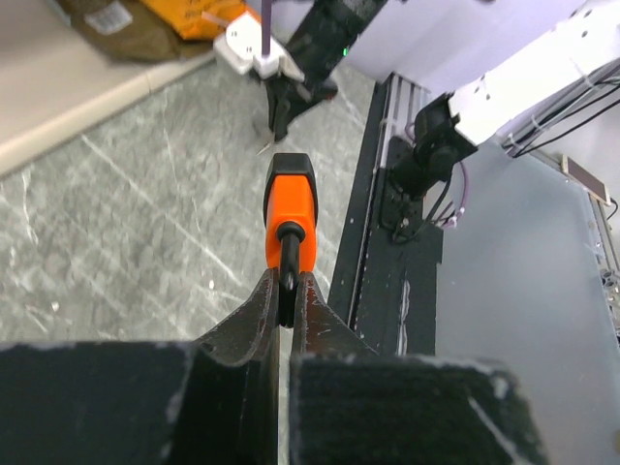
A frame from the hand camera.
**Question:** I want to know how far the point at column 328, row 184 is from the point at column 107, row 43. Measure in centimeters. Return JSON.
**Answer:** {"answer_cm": 32.7}

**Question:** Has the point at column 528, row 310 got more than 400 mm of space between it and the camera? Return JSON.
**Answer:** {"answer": true}

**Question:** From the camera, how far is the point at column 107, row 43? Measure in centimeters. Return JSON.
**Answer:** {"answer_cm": 44.6}

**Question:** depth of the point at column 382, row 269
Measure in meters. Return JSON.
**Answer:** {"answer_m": 0.510}

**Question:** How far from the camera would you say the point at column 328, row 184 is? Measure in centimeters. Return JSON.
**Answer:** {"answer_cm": 54.7}

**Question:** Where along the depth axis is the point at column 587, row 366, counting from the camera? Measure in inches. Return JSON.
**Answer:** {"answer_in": 23.1}

